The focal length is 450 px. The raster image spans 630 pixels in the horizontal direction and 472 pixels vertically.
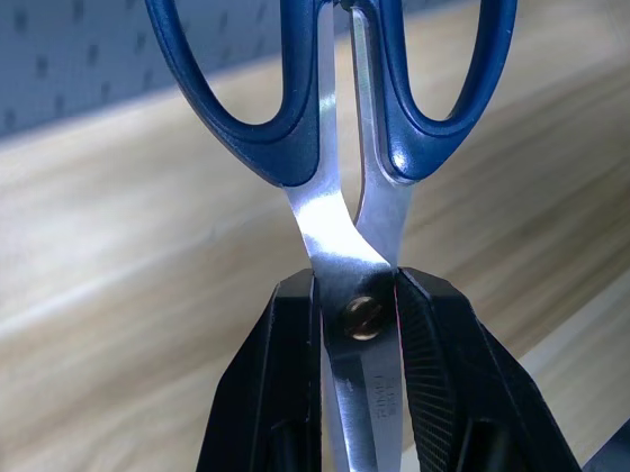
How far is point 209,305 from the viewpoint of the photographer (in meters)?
0.204

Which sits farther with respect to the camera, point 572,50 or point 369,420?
point 572,50

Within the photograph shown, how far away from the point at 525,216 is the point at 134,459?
233mm

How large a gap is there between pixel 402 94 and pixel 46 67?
0.211 metres

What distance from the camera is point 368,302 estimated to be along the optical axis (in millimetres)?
99

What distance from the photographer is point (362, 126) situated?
0.093 meters

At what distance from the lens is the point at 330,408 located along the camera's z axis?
4.08 inches

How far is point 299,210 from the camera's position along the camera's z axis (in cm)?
9.3

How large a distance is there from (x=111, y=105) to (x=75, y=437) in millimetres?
176

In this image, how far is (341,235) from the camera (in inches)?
3.78

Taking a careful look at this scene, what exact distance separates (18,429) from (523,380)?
0.187 m

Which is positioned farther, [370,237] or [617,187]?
[617,187]

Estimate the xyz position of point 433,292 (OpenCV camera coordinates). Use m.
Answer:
(0.023, 0.011, 0.085)

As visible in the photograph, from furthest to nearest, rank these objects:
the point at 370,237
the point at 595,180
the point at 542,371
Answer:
1. the point at 595,180
2. the point at 542,371
3. the point at 370,237

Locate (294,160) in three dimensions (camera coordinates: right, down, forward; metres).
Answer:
(-0.004, -0.015, 0.089)

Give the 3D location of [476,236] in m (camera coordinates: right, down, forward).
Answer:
(0.089, 0.000, 0.243)

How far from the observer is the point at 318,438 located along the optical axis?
6.4 cm

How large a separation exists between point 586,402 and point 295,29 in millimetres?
219

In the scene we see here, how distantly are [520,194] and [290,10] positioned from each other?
21.8cm

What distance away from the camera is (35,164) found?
22.3 centimetres

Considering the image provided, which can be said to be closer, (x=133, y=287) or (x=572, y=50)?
(x=133, y=287)

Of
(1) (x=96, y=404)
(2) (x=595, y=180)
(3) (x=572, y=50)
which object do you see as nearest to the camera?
(1) (x=96, y=404)

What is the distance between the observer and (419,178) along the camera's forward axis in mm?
94
